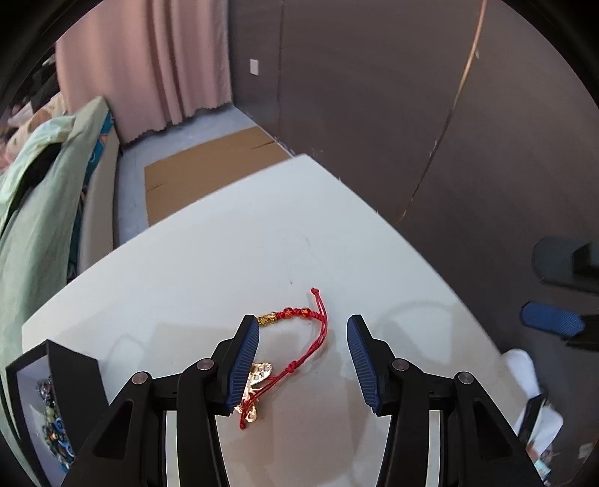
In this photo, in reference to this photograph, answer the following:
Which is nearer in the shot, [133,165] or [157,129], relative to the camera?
[133,165]

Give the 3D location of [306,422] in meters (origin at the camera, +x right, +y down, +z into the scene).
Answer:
(0.003, 0.101, 0.119)

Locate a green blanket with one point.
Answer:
(34, 210)

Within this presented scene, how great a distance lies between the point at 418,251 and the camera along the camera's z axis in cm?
59.3

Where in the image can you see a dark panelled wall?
(412,112)

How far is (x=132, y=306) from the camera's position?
14.8cm

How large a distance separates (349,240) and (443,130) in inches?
15.95

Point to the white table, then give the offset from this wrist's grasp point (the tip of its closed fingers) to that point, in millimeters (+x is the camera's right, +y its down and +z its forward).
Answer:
(225, 270), offset (-58, -27, 40)

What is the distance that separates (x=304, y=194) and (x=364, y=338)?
0.15 meters

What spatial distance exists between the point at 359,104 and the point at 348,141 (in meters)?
0.14

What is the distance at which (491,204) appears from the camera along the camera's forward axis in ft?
1.12

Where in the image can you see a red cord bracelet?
(322, 336)

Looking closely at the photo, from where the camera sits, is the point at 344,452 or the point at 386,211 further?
the point at 386,211

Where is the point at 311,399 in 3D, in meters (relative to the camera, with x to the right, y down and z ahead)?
(0.006, 0.087, 0.127)

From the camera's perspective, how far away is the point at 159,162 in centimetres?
95.1

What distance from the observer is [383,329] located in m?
0.15

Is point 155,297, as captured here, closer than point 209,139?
Yes

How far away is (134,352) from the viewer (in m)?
0.13

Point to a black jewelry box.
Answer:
(71, 371)

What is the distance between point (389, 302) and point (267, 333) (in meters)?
0.09

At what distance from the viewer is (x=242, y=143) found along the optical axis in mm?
1024

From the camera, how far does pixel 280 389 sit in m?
0.13
